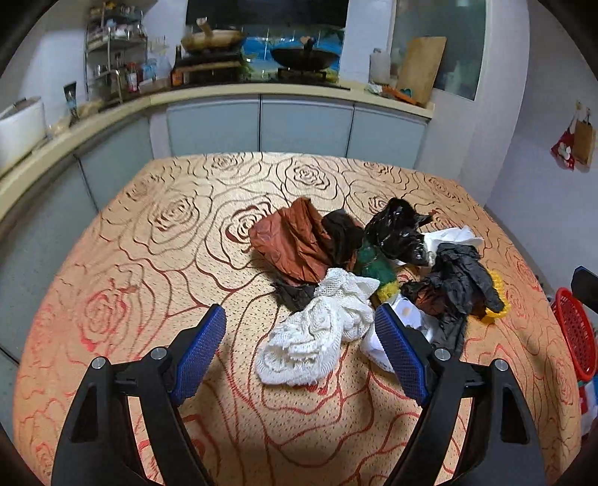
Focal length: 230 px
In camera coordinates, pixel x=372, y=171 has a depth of 14.6 inches.
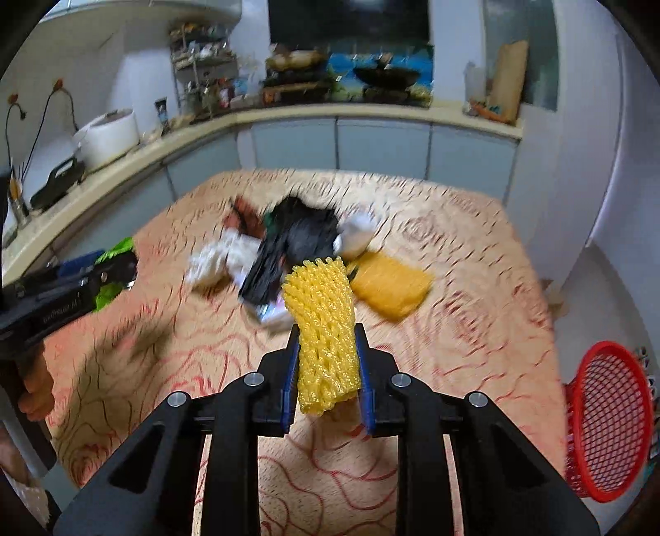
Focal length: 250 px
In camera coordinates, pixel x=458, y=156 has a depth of 32.4 inches.
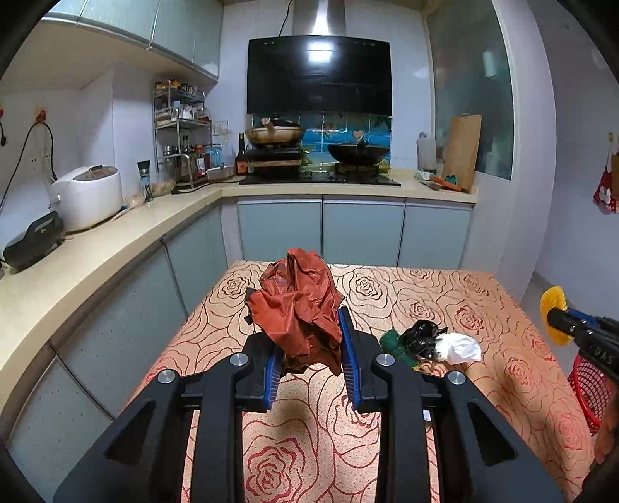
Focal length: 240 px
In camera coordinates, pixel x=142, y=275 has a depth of 18.4 inches.
